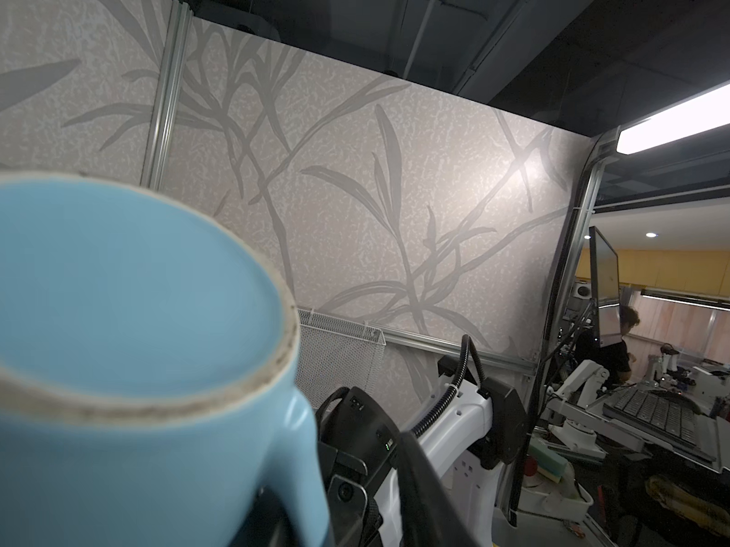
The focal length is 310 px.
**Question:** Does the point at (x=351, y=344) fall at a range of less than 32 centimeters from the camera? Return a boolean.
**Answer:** false

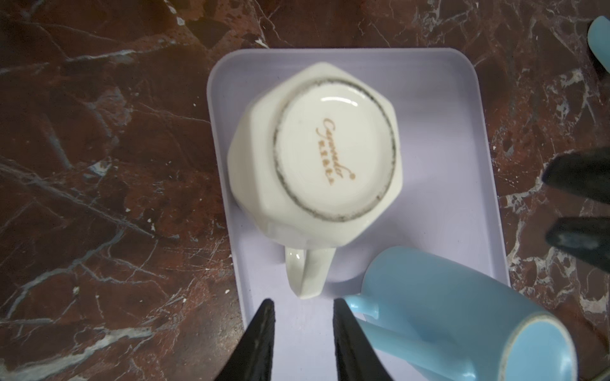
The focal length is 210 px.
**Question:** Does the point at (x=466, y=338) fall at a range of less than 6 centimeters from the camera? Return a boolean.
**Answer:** false

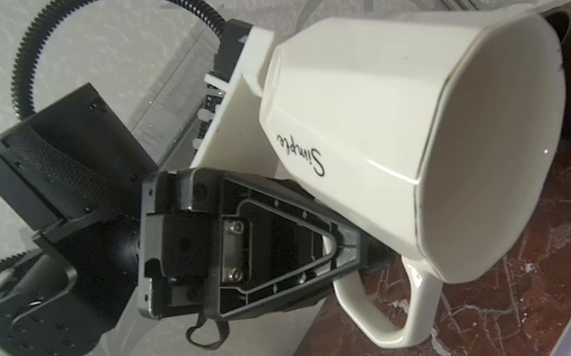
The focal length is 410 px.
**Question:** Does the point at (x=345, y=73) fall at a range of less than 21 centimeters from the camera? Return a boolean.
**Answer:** true

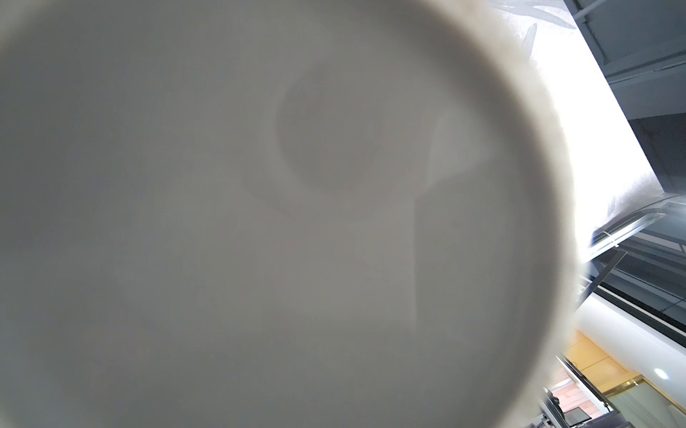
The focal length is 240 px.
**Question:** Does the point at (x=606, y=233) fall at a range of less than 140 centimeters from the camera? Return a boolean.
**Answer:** true

